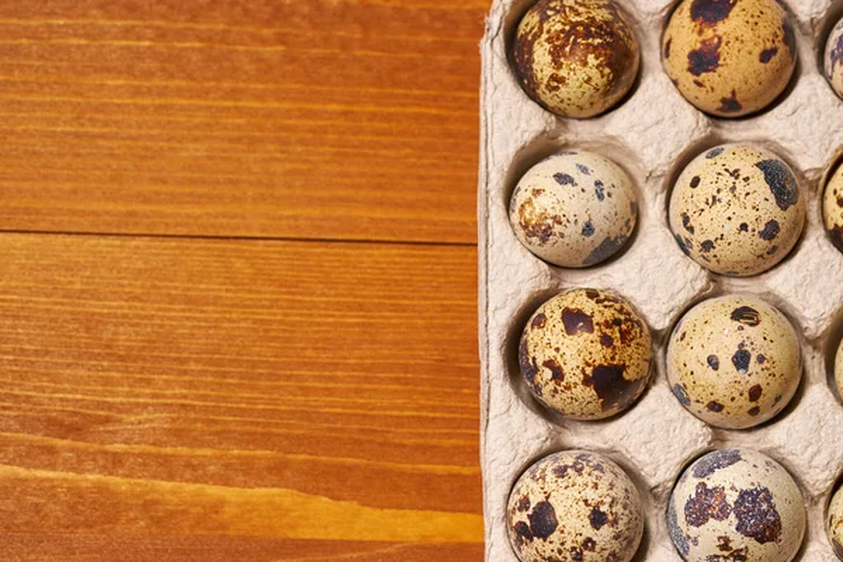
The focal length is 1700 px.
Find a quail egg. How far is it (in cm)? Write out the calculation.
Position in the image: (736, 210)
Edge pixels: (670, 211), (804, 208)
Size in the image = sqrt((804 - 670)**2 + (211 - 208)**2) = 134 px
True size ~ 2.6 cm
Distance from the camera = focal length * true size / size in the image = 1700 * 2.6 / 134 = 33.0 cm
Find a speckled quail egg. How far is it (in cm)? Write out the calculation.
Position in the image: (734, 361)
Edge pixels: (668, 351), (801, 371)
Size in the image = sqrt((801 - 668)**2 + (371 - 351)**2) = 134 px
True size ~ 2.6 cm
Distance from the camera = focal length * true size / size in the image = 1700 * 2.6 / 134 = 33.0 cm
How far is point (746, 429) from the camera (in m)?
0.34
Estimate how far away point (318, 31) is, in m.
0.37
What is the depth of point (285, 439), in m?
0.36
